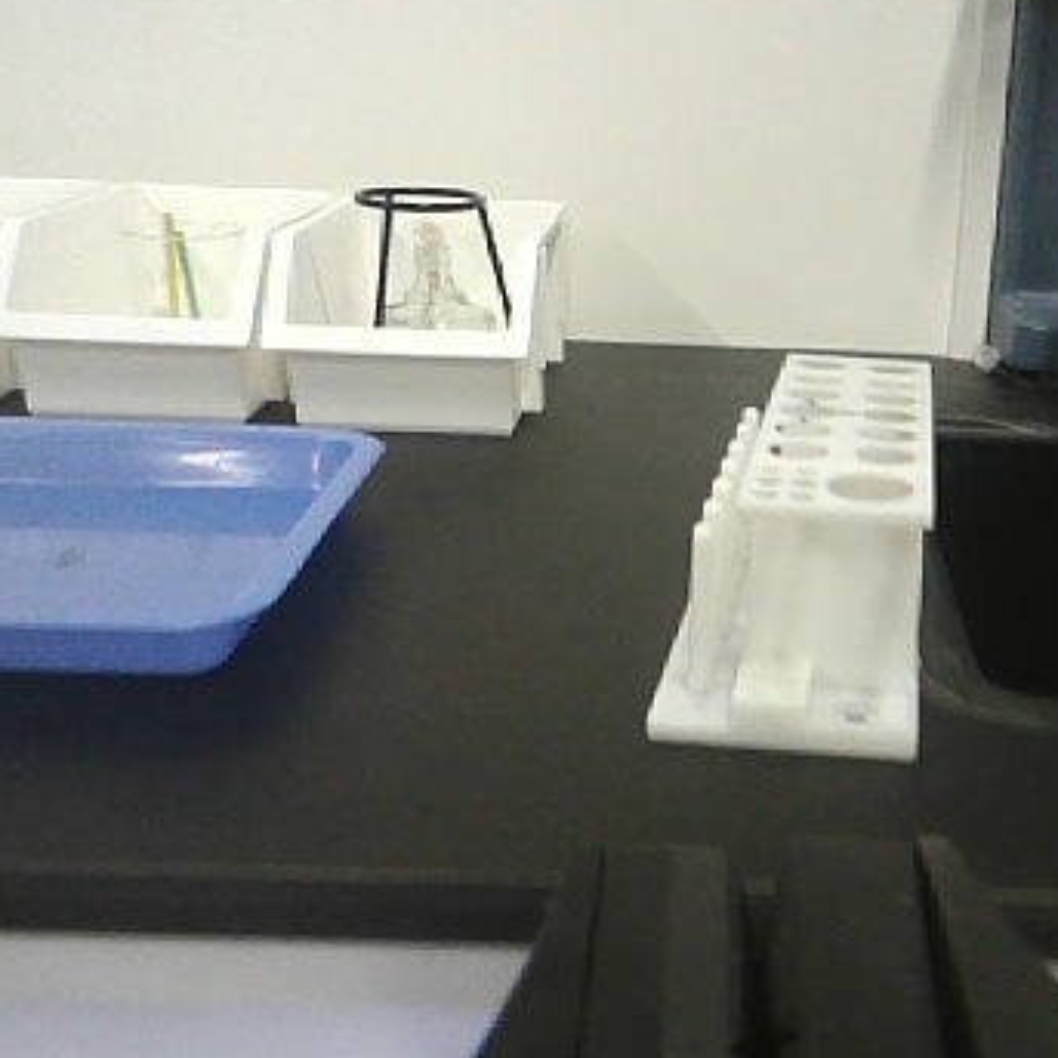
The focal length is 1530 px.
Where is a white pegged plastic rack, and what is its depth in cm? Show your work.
Position in the image: (800, 627)
Opposite edges: (691, 546), (921, 561)
Size in the image = √((921 − 691)² + (561 − 546)²) = 230 px
Real size ≈ 8.8 cm
Depth = focal length × real size ÷ size in the image = 1530 × 8.8 ÷ 230 = 58.5 cm
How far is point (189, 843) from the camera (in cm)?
48.7
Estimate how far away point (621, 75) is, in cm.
110.1
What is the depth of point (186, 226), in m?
1.075
